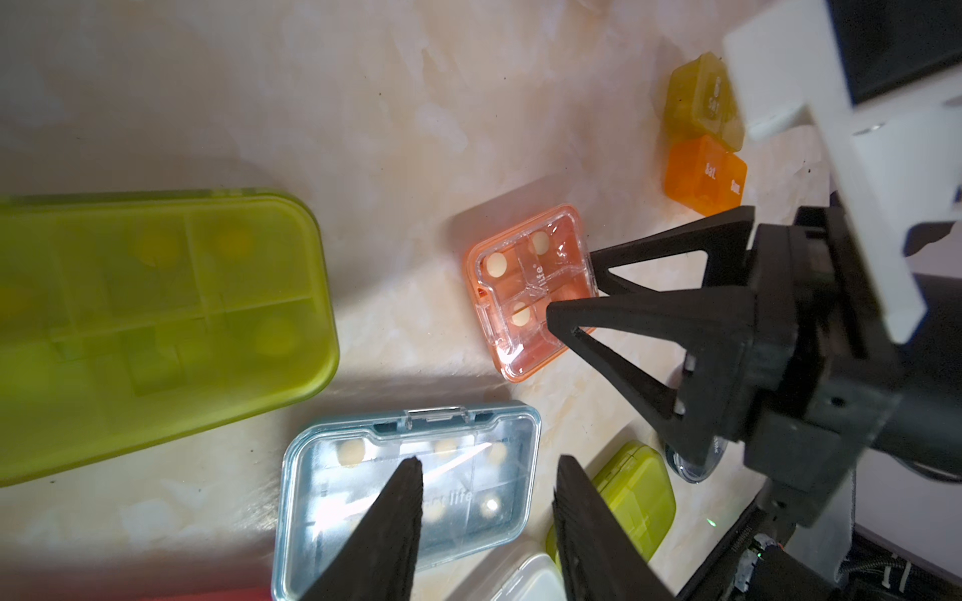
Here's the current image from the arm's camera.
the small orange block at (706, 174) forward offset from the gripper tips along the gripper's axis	17.0 centimeters
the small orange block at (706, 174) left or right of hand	Right
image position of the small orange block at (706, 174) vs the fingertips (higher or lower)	Higher
